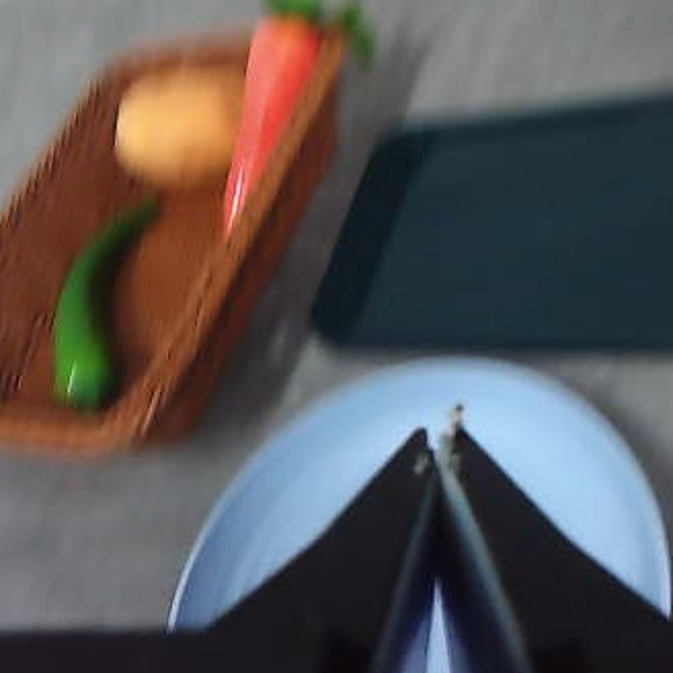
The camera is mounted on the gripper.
Were the photo reflected across its vertical midline, where would the blue plate at column 587, row 472 end up, left or right? left
Measuring the pepper at column 91, row 308's sideways offset from the gripper along the camera's left-to-right axis, is it negative or positive? negative
Should someone behind the camera, looking the same way, grab the pepper at column 91, row 308 with their right or left hand if they want to reach across their body? right
